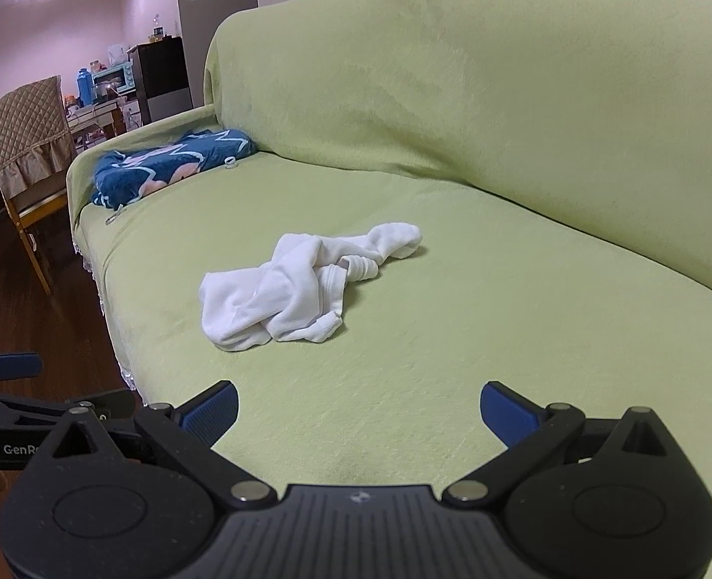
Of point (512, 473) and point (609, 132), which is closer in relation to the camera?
point (512, 473)

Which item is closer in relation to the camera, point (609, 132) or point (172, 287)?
point (609, 132)

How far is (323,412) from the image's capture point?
1.014 feet

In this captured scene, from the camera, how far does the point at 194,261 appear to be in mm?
567

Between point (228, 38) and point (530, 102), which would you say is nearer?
point (530, 102)

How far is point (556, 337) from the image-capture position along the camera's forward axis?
1.148 ft

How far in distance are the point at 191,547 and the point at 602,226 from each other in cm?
59.7

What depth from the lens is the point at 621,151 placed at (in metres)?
0.39

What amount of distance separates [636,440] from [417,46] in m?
0.71

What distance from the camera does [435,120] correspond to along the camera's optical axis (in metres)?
0.63

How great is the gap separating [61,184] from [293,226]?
134.4 centimetres

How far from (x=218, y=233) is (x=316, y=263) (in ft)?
1.10

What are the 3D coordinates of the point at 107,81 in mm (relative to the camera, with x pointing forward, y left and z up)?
(2392, 2257, 1895)

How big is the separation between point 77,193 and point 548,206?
1.34m

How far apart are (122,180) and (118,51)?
3.09 meters

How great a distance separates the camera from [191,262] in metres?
0.57

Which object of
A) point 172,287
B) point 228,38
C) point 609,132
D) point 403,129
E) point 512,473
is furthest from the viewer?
point 228,38

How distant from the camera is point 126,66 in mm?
2540

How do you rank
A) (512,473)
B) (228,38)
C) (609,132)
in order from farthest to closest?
(228,38) → (609,132) → (512,473)

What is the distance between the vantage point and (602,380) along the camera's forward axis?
0.29 meters

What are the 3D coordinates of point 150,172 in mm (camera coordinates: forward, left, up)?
(878, 570, 326)

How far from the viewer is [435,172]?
0.71 m

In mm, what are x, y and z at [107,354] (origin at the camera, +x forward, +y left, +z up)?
(1110, 901, -227)
